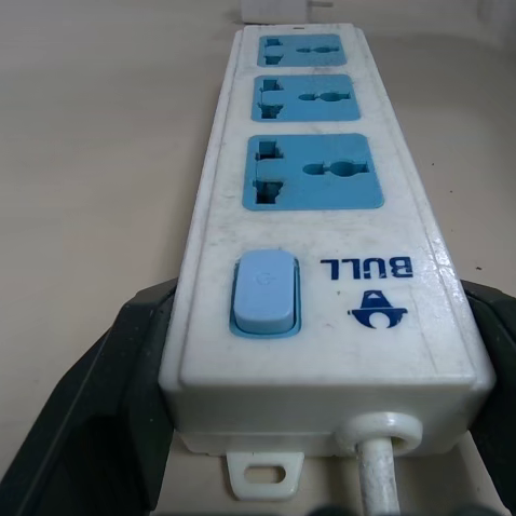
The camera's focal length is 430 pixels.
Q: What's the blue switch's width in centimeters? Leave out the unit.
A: 1
